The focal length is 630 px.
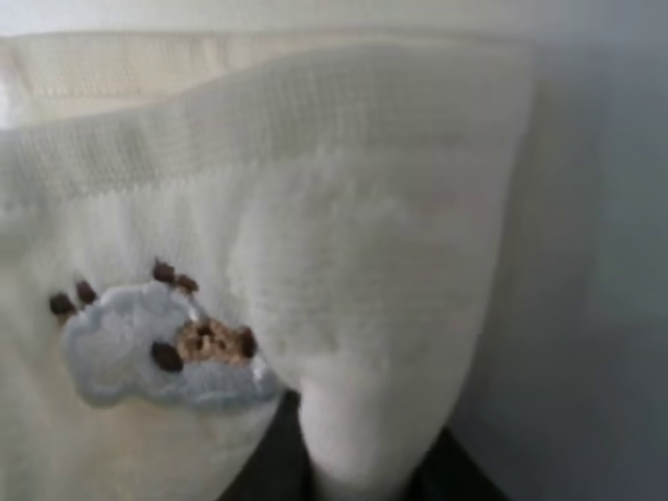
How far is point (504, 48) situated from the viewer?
10.0cm

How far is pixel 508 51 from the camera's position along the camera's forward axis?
0.10 meters

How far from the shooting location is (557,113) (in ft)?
0.32

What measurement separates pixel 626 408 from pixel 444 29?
0.226 feet

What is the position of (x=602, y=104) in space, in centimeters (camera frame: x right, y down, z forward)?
(4.0, -2.2, 9.6)

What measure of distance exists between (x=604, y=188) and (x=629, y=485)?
51mm

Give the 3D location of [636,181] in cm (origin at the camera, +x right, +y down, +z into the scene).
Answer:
(4.5, -1.1, 9.6)

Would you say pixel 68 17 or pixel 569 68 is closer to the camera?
pixel 569 68

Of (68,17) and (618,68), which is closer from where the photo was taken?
(618,68)

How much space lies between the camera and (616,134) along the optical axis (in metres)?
0.10

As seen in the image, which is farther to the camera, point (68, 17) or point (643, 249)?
point (68, 17)

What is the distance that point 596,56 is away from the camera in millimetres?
95

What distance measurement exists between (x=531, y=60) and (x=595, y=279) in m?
0.04

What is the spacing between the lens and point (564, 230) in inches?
4.04

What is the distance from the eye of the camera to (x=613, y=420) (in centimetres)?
10.7

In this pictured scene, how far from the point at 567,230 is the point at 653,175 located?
1.5 cm

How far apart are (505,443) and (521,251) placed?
0.04 metres

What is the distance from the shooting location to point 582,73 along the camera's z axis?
0.10 metres

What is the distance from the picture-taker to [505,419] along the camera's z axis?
117 mm

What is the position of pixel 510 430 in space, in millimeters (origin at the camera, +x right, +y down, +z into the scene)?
(32, 32, 117)

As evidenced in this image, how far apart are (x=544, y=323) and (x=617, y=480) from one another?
0.03 meters
